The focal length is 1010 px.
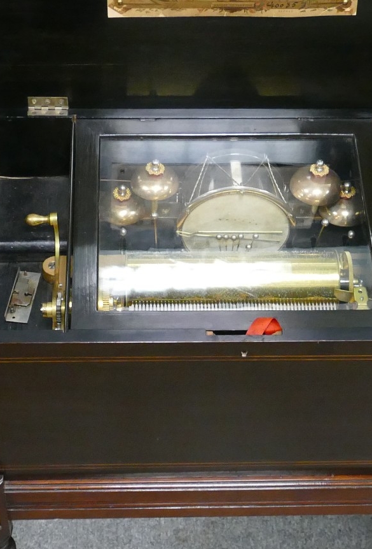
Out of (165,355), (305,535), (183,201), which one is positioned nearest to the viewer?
(165,355)

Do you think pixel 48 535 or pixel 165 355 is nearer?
pixel 165 355

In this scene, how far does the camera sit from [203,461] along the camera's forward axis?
4.46ft

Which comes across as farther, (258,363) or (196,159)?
(196,159)

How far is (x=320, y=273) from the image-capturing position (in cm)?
136

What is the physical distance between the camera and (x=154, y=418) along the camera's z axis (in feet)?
4.22

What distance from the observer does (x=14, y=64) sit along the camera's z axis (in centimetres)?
146

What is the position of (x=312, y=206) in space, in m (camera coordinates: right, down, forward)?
(0.18, -0.10, 1.46)

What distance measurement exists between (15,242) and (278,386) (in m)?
0.49

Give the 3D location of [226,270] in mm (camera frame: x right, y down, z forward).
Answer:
(54, -5, 1360)

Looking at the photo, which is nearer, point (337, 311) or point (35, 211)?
point (337, 311)

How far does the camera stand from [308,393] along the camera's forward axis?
1.26m

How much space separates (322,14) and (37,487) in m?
0.77

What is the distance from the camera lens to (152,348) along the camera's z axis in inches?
46.7

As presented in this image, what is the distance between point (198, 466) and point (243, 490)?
73 millimetres

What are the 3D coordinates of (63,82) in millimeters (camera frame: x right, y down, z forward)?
(-180, -282, 1478)

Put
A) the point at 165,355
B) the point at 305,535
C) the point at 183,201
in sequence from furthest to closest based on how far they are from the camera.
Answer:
the point at 305,535 > the point at 183,201 > the point at 165,355

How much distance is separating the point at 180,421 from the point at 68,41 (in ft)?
1.86

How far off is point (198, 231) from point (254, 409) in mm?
283

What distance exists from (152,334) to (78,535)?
3.02 feet

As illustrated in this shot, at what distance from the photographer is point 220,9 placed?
143 centimetres

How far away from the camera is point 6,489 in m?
1.37

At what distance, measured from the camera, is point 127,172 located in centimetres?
144
